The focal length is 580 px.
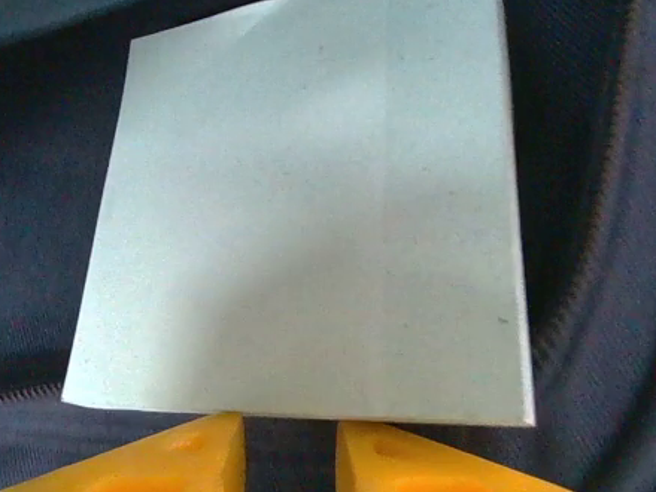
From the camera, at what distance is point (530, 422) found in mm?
79

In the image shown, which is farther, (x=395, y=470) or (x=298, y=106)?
(x=298, y=106)

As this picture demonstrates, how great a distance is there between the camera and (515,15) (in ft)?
0.36

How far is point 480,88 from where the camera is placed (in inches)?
3.78

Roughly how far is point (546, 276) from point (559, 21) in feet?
0.15

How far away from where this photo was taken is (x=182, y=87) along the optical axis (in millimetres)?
124

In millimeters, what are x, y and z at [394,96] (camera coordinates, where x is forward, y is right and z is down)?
(102, 12, -26)

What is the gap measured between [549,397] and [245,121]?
7.3 centimetres

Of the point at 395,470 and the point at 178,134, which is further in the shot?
the point at 178,134

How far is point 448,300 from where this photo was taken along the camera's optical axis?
0.288 feet

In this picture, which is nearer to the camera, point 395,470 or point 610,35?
point 395,470

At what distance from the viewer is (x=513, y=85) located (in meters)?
0.11

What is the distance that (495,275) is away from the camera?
0.09m

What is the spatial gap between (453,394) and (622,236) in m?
0.04

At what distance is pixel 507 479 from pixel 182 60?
0.338 feet

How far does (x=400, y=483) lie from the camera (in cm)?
7.2

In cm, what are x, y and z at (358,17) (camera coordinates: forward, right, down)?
(11.0, 0.6, -4.4)

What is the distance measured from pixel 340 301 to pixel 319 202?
1.8 cm

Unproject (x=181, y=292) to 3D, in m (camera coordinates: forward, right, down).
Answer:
(0.110, -0.028, 0.009)

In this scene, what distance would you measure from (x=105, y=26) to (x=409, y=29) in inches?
3.05

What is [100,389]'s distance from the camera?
0.11 meters
